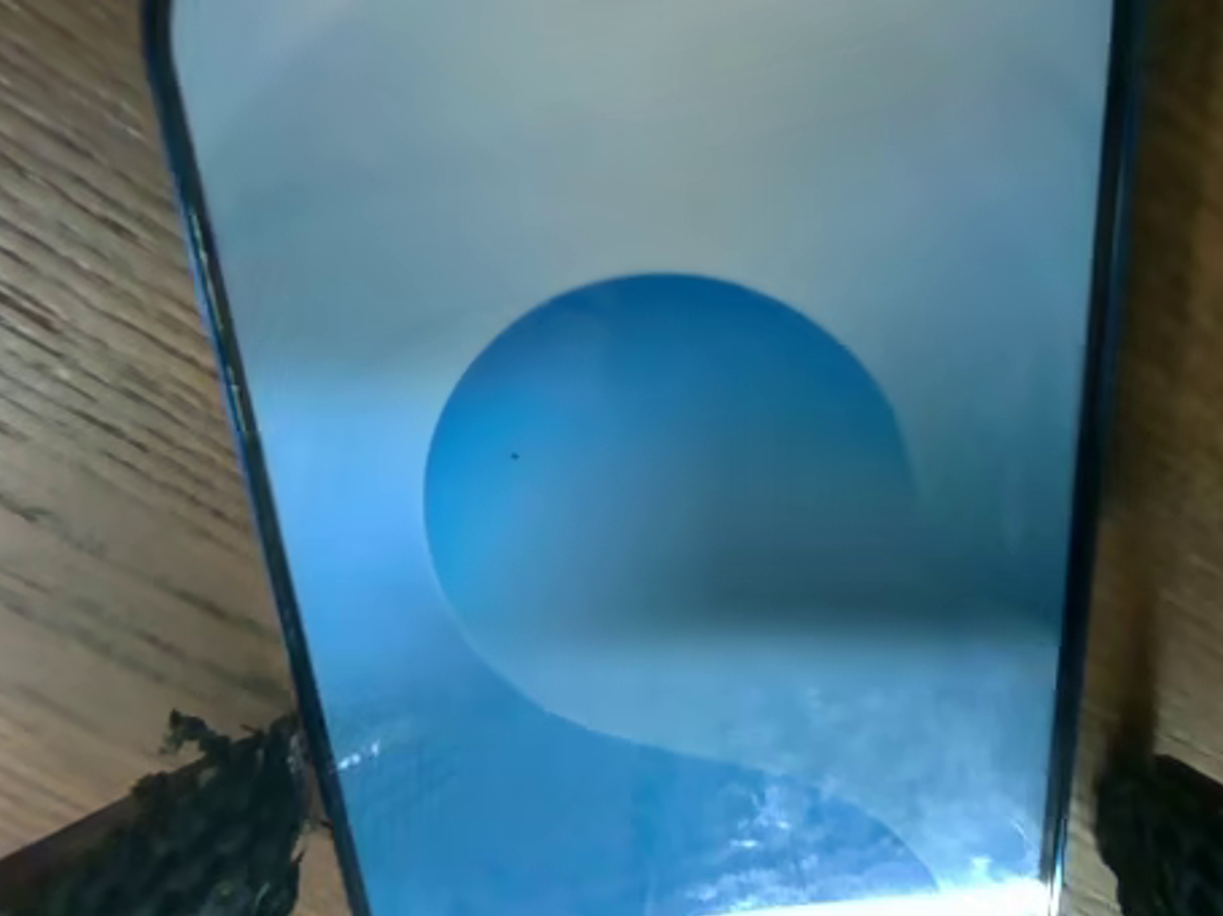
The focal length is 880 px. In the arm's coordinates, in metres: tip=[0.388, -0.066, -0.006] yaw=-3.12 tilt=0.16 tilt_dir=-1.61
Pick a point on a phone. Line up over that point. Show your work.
Phone: at (699, 876)
Going straight down, the gripper lands at: (714, 795)
Gap right in the picture ~ -0.002 m
Gap up in the picture ~ -0.010 m
Picture right, in the arm's axes = (cos(yaw), sin(yaw)) = (cos(-3.12), sin(-3.12)) = (-1.000, -0.022)
Picture up, in the arm's axes = (-sin(yaw), cos(yaw)) = (0.022, -1.000)
Move = gap right * picture right + gap up * picture up = -0.002 * (-1.000, -0.022) + (-0.010) * (0.022, -1.000) = (0.002, 0.010) m
New position = tip + move = (0.388, -0.066) + (0.002, 0.010) = (0.390, -0.056) m
Length of the move = sqrt(0.002**2 + 0.010**2) = 0.010 m
Lined up already (within 0.02 m)? 0.010 < 0.02, so yes
